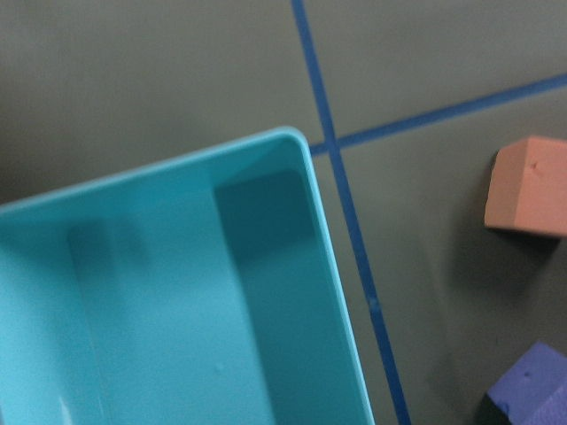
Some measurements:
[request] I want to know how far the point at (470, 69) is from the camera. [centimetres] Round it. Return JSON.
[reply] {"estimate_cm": 34}
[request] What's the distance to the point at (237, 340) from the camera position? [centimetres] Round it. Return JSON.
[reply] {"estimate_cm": 36}
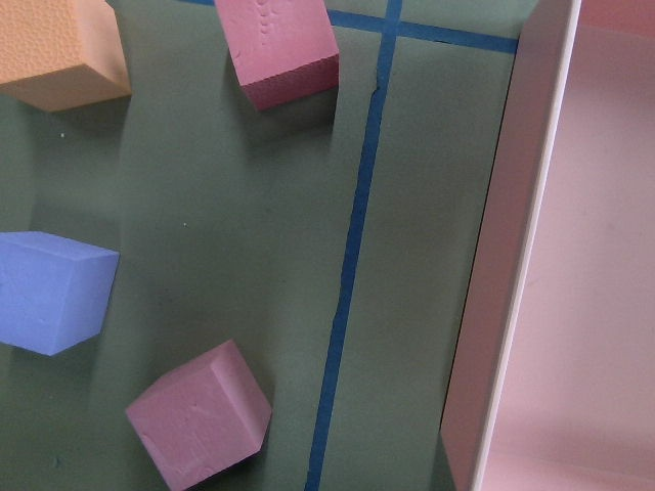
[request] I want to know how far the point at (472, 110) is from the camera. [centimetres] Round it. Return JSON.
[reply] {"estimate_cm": 32}
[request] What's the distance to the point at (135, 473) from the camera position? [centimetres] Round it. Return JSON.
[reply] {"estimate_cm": 34}
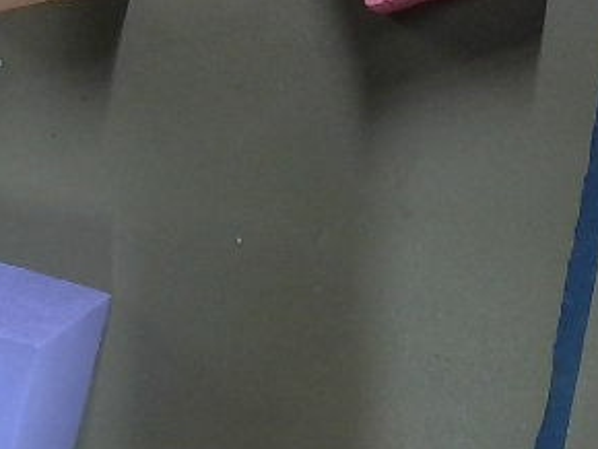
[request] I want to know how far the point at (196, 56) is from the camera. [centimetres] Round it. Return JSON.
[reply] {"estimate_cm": 33}
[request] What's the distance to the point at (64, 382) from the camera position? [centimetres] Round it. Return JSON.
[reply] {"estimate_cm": 33}
